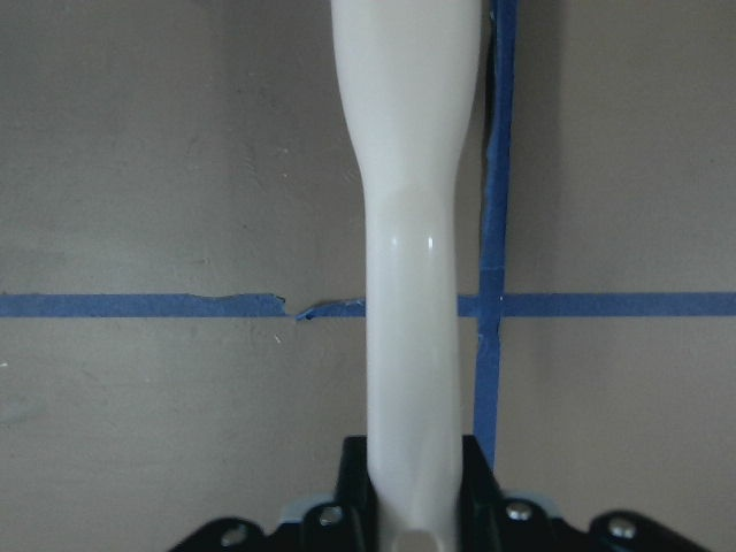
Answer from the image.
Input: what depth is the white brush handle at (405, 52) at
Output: 13.3 cm.
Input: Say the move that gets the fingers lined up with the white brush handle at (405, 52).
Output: 0.3 cm to the left, 11.7 cm up.
